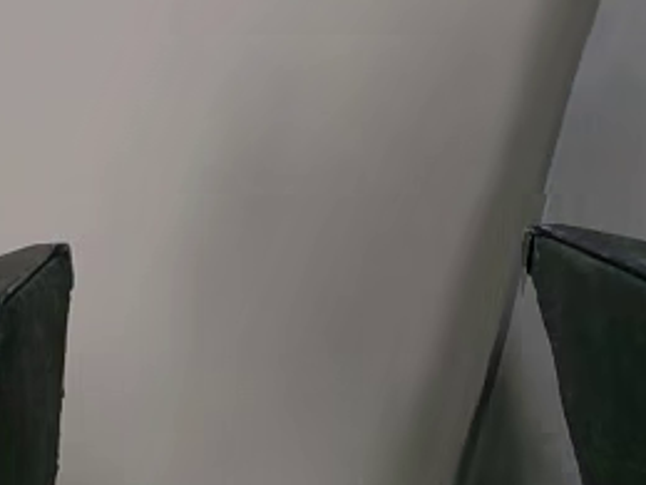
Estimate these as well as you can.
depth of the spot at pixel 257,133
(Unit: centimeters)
about 18.0cm
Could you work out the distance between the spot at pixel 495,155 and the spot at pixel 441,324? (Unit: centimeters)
about 2.8cm
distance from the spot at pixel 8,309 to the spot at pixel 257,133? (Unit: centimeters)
about 10.7cm
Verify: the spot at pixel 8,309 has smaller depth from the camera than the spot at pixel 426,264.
yep
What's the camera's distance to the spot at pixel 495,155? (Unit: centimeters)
about 15.6cm
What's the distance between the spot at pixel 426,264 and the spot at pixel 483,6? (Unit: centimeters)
about 4.3cm
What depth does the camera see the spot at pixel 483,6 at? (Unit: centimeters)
about 16.2cm
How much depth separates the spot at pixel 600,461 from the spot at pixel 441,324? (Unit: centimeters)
about 6.0cm
